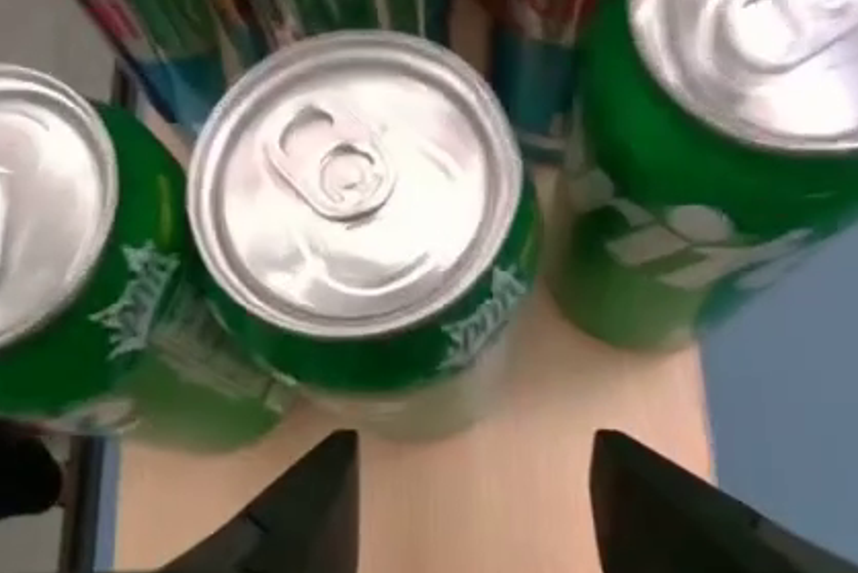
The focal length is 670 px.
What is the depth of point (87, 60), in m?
1.476
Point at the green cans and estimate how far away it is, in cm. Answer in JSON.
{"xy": [349, 243], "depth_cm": 10.8}
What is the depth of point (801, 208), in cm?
11.2
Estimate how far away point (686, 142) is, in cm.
11.2
